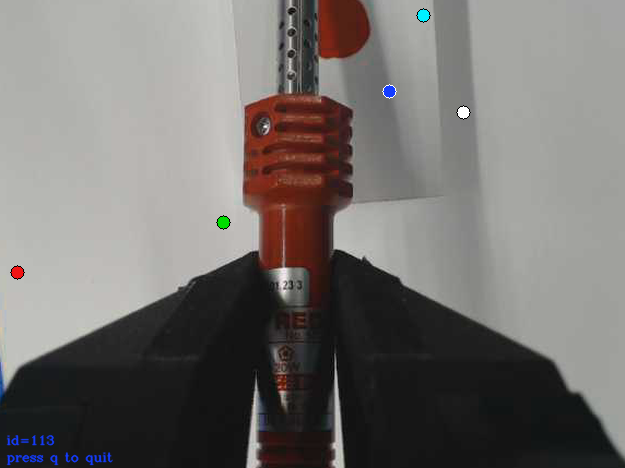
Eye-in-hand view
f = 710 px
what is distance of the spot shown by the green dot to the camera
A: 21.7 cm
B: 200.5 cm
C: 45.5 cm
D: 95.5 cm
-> A: 21.7 cm
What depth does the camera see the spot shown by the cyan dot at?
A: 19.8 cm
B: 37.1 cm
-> A: 19.8 cm
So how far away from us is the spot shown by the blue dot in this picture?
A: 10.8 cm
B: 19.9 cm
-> B: 19.9 cm
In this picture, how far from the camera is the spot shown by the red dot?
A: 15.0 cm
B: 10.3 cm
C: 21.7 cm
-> C: 21.7 cm
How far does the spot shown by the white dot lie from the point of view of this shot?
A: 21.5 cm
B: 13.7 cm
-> A: 21.5 cm
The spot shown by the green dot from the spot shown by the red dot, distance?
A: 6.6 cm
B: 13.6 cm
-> A: 6.6 cm
